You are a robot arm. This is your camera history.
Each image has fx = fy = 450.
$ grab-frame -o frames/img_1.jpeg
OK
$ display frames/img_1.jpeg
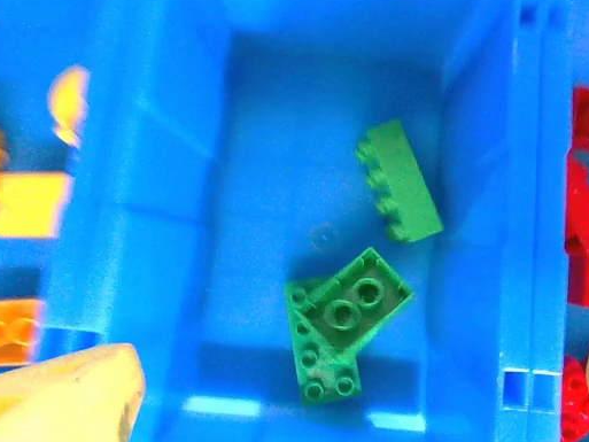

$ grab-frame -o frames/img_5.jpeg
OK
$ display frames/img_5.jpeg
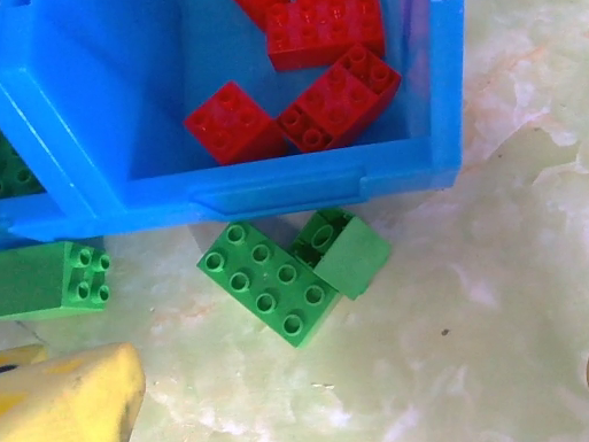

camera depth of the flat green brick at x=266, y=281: 209 mm.
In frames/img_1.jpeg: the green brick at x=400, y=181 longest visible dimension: 64 mm.
